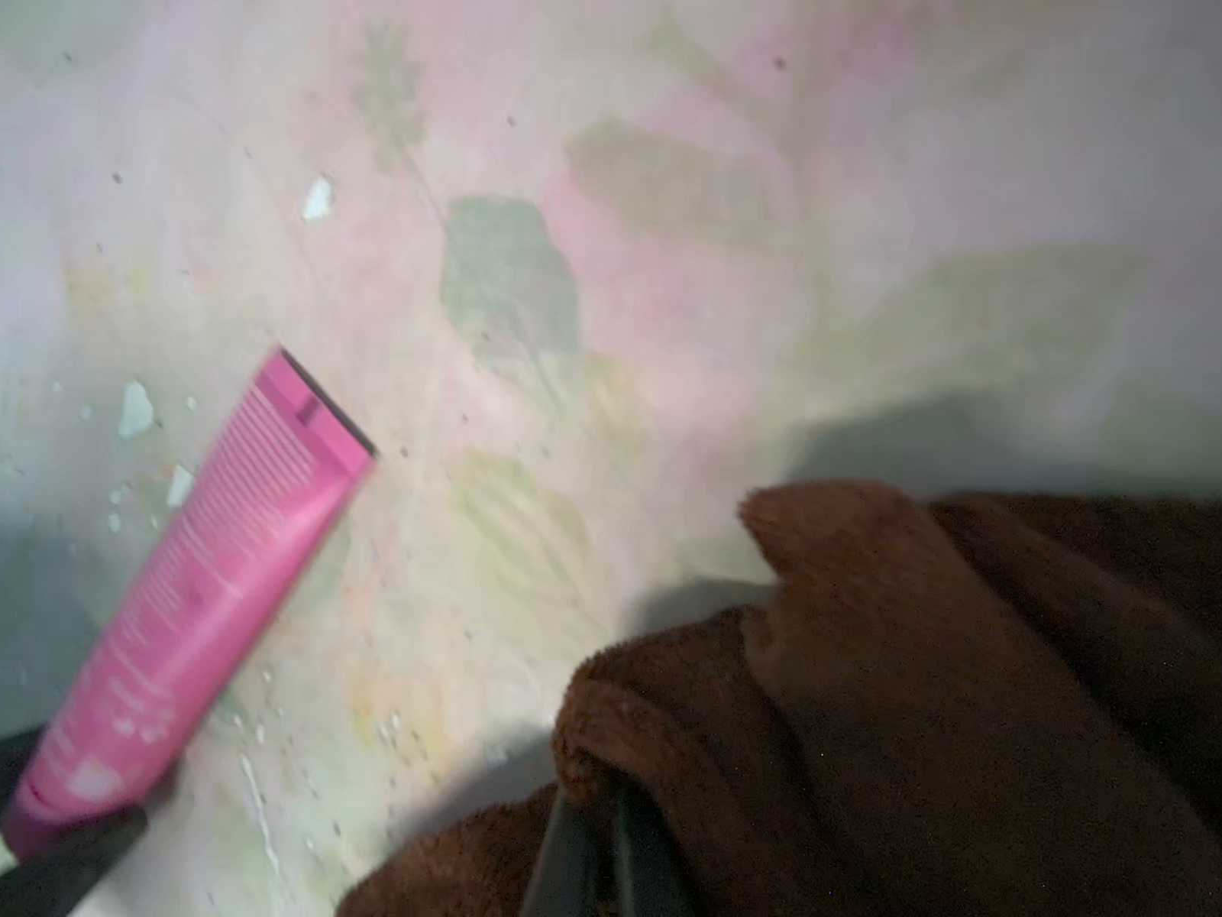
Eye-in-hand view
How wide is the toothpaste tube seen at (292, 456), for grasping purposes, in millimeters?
36mm
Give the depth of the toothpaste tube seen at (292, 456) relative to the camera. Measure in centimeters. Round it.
13cm
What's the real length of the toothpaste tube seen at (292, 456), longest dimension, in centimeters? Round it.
14cm
